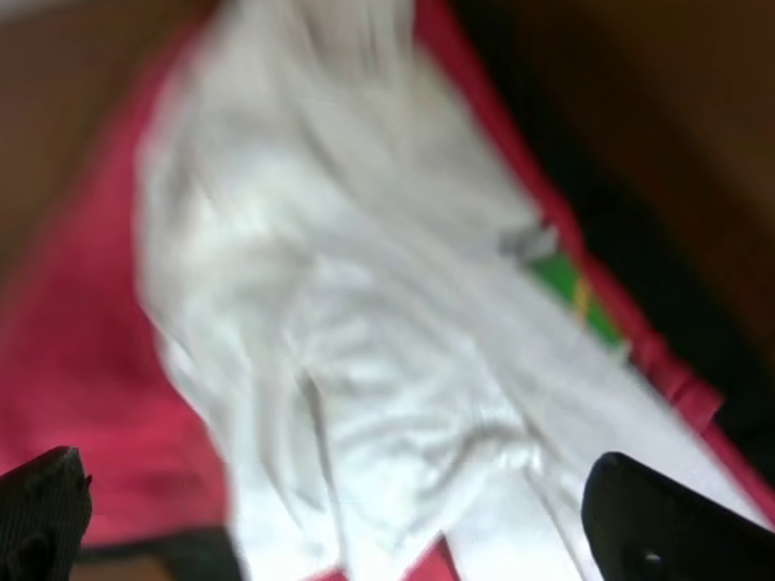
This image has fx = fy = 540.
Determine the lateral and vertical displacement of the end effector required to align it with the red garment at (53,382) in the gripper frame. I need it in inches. 4.9 inches left, then 2.6 inches down
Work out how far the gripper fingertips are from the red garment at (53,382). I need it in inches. Approximately 7.3 inches
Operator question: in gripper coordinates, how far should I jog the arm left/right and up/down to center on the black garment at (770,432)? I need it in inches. 8.9 inches right, then 4.5 inches down
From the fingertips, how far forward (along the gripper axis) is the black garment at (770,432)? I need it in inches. Approximately 5.8 inches
